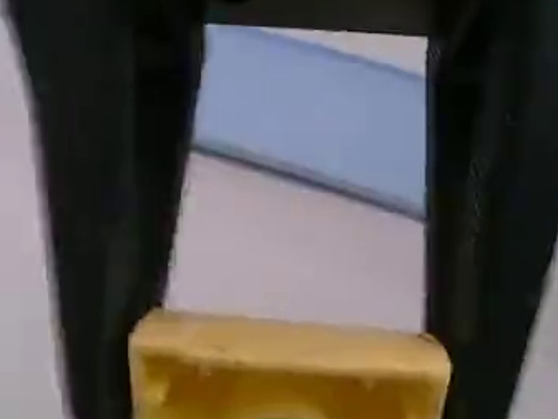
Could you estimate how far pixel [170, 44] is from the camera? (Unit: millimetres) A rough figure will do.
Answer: Roughly 95 millimeters.
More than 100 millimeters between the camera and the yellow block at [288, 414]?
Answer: Nope.
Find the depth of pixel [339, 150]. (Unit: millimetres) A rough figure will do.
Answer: Roughly 567 millimeters.
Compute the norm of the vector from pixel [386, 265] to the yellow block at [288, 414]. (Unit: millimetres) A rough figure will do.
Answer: Roughly 401 millimeters.
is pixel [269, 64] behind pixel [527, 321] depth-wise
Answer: Yep.
